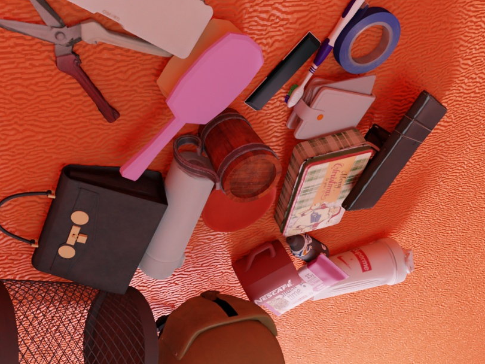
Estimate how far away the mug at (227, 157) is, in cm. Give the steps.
Edges: (200, 125), (260, 197)
True size across the view ~ 12.1 cm
Apparent size = sqrt((260 - 200)**2 + (197 - 125)**2) = 94 px
Focal length ~ 550 px
Depth = focal length * true size / apparent size = 550 * 12.1 / 94 = 70.8 cm
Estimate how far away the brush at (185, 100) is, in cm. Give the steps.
Edges: (119, 172), (256, 43)
True size across the view ~ 22.8 cm
Apparent size = sqrt((256 - 119)**2 + (172 - 43)**2) = 188 px
Depth = focal length * true size / apparent size = 550 * 22.8 / 188 = 66.7 cm
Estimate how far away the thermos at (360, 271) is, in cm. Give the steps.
Edges: (315, 295), (406, 276)
True size across the view ~ 18.6 cm
Apparent size = sqrt((406 - 315)**2 + (295 - 276)**2) = 93 px
Depth = focal length * true size / apparent size = 550 * 18.6 / 93 = 110.0 cm
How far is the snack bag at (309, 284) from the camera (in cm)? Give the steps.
Edges: (260, 305), (334, 264)
True size across the view ~ 15.9 cm
Apparent size = sqrt((334 - 260)**2 + (305 - 264)**2) = 85 px
Depth = focal length * true size / apparent size = 550 * 15.9 / 85 = 102.9 cm
